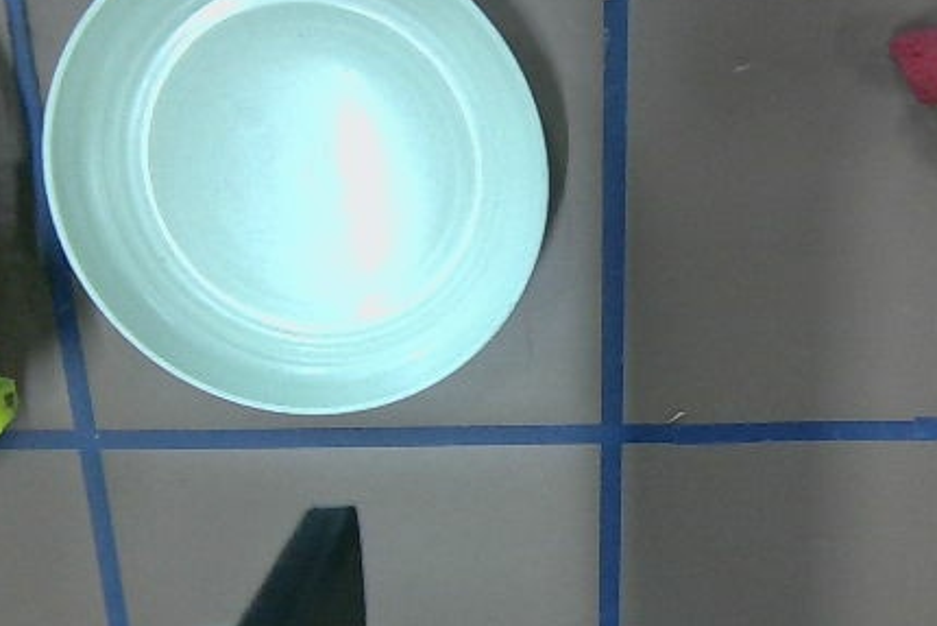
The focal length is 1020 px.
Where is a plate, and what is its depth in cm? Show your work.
Location: (297, 149)
Edges: (44, 165), (545, 165)
Size in pixels = 545 − 44 = 501 px
Actual size ≈ 19.5 cm
Depth = focal length × actual size / size in pixels = 1020 × 19.5 / 501 = 39.7 cm
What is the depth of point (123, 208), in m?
0.414
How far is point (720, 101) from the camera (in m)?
0.416
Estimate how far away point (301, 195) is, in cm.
41.9
